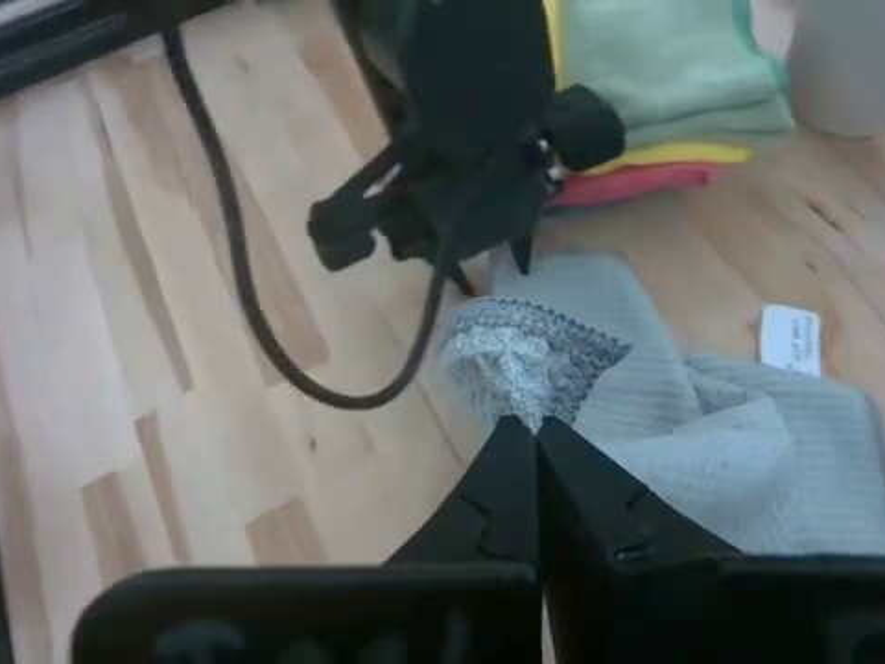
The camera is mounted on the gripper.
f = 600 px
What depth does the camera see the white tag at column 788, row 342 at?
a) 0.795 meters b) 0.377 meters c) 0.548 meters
b) 0.377 meters
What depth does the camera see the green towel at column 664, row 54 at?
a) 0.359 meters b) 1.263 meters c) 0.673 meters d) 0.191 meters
a) 0.359 meters
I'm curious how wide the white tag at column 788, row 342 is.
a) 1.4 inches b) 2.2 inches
a) 1.4 inches
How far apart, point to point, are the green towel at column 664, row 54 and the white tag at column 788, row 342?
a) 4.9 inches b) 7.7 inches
b) 7.7 inches
